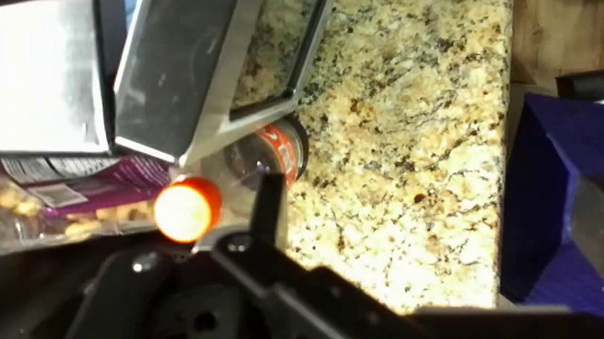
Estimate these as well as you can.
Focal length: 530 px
**Question:** Estimate the real-world distance between the spot at pixel (225, 244) and the spot at pixel (148, 47). Answer in millimeters.
**Answer:** 89 mm.

**Question:** Estimate the real-world distance between the spot at pixel (537, 84) and the spot at pixel (362, 138). Answer in millimeters.
**Answer:** 946 mm.

**Question:** Estimate the real-world distance between the spot at pixel (588, 325) and the spot at pixel (27, 149). Answer in millimeters.
**Answer:** 178 mm.

**Question:** Compared to the spot at pixel (148, 47), how much farther from the lens is the spot at pixel (537, 84) in millimeters?
**Answer:** 1062 mm.

**Question:** Which would the camera see as farther away: the spot at pixel (225, 244) or the spot at pixel (588, 325)?
**Answer:** The spot at pixel (225, 244).

**Question:** Identify the one closer to the camera: the spot at pixel (484, 214) or the spot at pixel (27, 149).
**Answer:** The spot at pixel (27, 149).

**Question:** Depth of the spot at pixel (362, 138) from the viewer in millimeters?
**Answer:** 466 mm.

